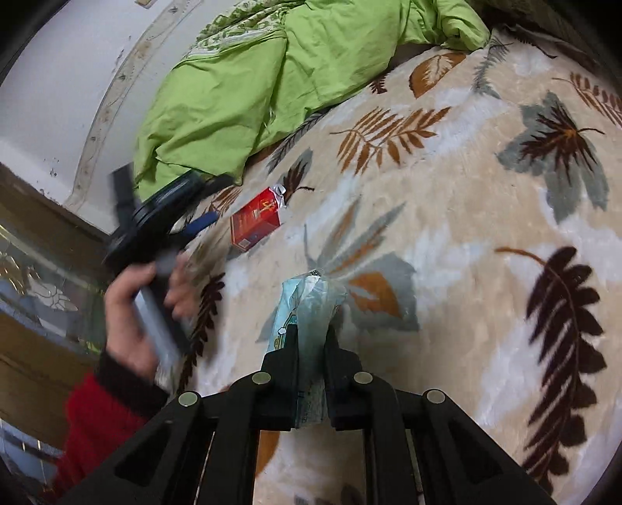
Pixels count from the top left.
> How far away from the viewer does the spot at (135, 109) sit? In cm, please.
53.9 centimetres
> Measure the straight-line distance from the spot at (184, 312) to the spot at (189, 133). In cm, please.
37.8 centimetres
> Check whether the distance from the camera to the spot at (376, 294) exceeds 7 centimetres.
yes
> The spot at (198, 320) closer than the spot at (189, 133)?
yes
> Please tell me the depth of the spot at (484, 358) as seen from the camera. In cm, please.
9.9 centimetres
> How far would I have to move to get from the spot at (484, 358) to the spot at (376, 294) in a straight line? In cm, please.
8.9 centimetres
